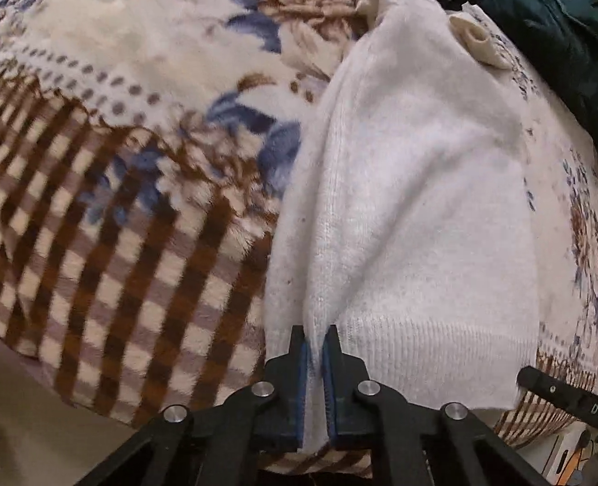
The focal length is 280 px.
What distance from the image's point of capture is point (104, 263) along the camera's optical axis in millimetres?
132

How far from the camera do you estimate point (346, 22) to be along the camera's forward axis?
0.716 ft

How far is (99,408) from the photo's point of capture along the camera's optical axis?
4.55 inches

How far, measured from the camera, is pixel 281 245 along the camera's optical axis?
0.154m

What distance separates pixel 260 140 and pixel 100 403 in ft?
0.637

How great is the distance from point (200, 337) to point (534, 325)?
0.920 ft

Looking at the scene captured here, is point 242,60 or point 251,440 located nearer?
point 251,440

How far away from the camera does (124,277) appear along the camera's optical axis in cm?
13.4

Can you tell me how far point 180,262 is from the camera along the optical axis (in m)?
0.145

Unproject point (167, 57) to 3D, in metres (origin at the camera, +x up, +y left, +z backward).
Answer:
(0.140, 0.101, -0.161)

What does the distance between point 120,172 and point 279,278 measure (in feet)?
0.382

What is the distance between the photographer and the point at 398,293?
167 millimetres

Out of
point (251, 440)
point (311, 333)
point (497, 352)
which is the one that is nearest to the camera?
point (251, 440)

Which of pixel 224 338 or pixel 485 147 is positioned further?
pixel 485 147

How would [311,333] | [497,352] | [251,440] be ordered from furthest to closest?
[497,352] > [311,333] > [251,440]

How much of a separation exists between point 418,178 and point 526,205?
0.182 m

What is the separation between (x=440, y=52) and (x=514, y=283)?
0.238 meters

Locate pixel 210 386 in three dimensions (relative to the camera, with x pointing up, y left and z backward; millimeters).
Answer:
(-79, 51, -137)

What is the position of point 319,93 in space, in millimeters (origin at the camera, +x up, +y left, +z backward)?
(114, -15, -192)

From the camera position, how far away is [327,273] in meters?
0.129

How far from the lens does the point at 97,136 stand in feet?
0.456

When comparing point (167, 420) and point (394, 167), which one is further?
point (394, 167)

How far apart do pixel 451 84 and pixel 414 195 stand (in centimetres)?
14.4
